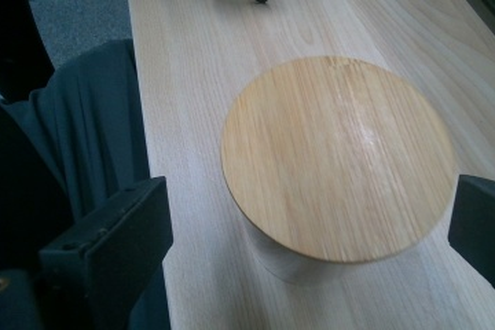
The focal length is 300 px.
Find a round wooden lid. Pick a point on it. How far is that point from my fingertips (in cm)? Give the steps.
Where the fingertips would meet: pixel (305, 182), depth ≈ 11.2 cm
Round wooden lid: pixel (337, 158), depth ≈ 8.3 cm
Forward = object depth − fingertip depth = 8.3 − 11.2 = -2.9 cm
Right of the fingertips ≈ 0.7 cm
Down from the fingertips ≈ -0.8 cm
Straight-line distance = √(forward² + right² + down²) = √((-2.9)² + 0.7² + (-0.8)²) = 3.1 cm
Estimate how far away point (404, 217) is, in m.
0.077
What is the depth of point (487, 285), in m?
0.152
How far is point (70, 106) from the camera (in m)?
0.223
